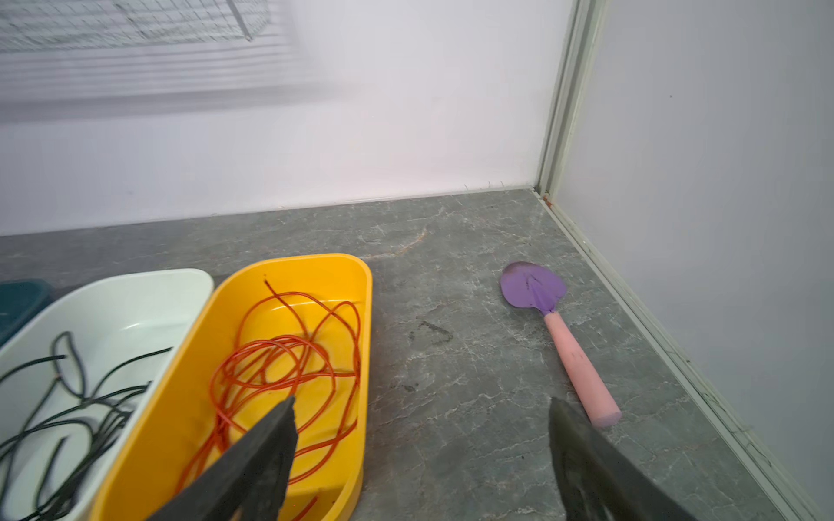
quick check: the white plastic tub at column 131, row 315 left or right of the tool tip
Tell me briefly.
Should be left.
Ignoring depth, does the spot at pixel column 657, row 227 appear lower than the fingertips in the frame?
No.
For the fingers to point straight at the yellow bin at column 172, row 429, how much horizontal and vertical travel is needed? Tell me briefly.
190 mm left and 129 mm down.
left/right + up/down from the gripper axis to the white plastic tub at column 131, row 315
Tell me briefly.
Move 340 mm left and 132 mm down.
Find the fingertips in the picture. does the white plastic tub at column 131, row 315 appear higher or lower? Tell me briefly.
In the picture, the white plastic tub at column 131, row 315 appears higher than the fingertips.
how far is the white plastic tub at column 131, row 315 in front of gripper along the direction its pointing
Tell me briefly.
Still 217 mm.
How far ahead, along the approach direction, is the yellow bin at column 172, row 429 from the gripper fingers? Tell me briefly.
83 mm along the approach axis.
